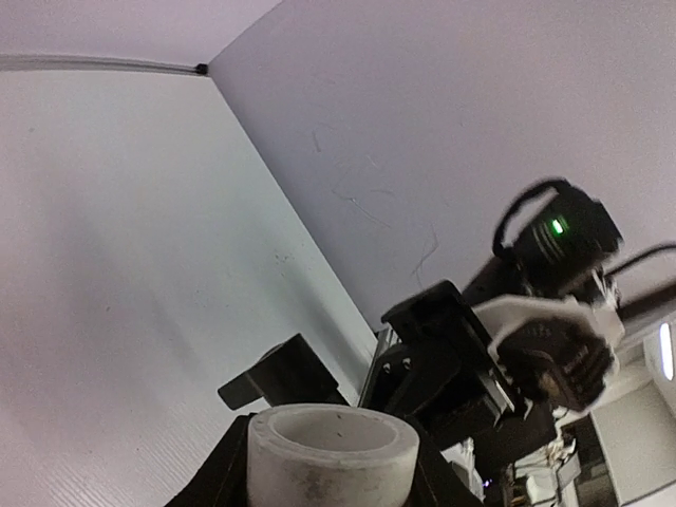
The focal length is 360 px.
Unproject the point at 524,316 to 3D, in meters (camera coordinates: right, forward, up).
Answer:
(0.097, 0.158, -0.034)

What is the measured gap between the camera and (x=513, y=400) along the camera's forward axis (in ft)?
0.591

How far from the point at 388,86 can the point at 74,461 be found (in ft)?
2.394

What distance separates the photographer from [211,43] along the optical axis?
0.648m

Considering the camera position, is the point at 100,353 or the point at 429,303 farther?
the point at 100,353

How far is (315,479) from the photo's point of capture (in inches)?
2.42

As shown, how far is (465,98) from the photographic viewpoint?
0.607 metres

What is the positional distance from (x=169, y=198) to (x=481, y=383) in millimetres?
436

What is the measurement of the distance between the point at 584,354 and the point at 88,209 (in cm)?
43.5

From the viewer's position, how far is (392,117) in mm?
661

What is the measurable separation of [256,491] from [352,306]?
709mm

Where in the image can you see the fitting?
[330, 449]

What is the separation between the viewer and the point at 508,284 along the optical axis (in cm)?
22.2

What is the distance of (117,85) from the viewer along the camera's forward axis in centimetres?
44.6

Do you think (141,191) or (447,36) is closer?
(141,191)

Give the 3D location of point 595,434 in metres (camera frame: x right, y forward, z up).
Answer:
(3.915, 3.783, -2.759)

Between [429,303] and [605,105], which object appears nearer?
[429,303]

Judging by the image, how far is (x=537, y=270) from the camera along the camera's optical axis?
0.202m
